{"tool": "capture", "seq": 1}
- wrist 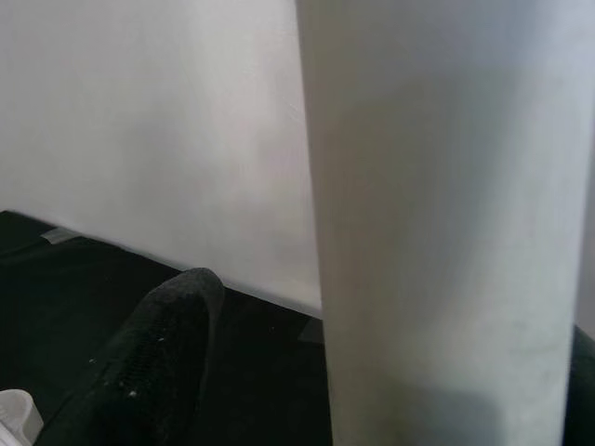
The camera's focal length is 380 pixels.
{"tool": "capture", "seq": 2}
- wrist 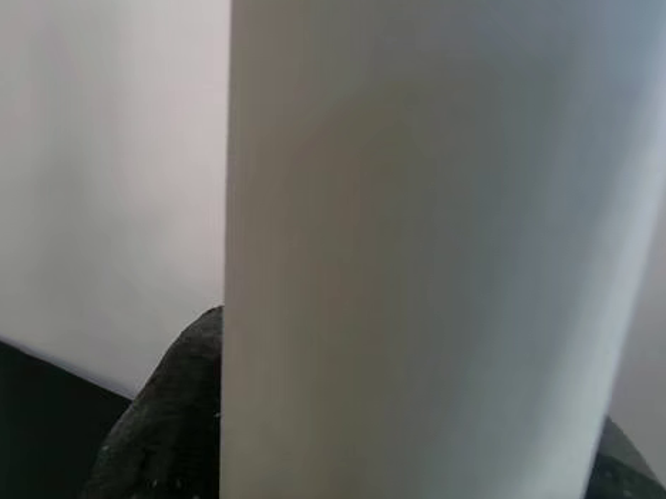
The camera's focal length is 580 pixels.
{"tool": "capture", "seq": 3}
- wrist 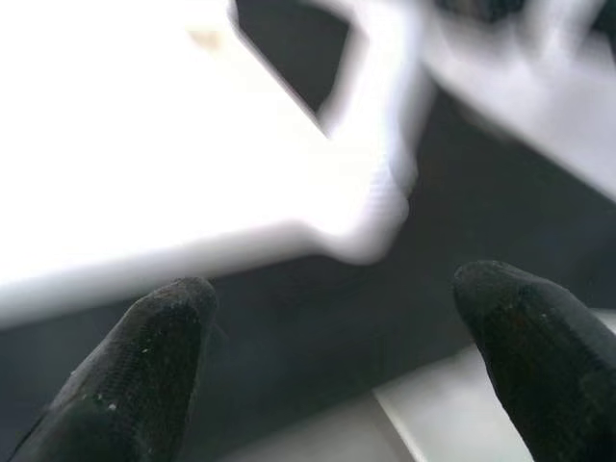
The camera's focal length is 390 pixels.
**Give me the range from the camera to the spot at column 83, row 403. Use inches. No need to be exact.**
2 inches

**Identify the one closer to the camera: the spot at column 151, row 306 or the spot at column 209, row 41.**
the spot at column 151, row 306

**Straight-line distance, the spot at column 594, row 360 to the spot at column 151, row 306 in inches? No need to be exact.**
3 inches

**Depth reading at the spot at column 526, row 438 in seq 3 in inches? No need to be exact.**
3 inches

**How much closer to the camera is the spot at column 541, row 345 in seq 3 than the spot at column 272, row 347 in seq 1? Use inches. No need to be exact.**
12 inches

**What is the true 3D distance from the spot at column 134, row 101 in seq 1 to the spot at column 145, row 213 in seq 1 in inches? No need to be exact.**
6 inches

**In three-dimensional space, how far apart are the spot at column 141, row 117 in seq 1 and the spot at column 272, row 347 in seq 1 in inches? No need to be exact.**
11 inches

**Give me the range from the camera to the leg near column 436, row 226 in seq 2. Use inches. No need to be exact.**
2 inches

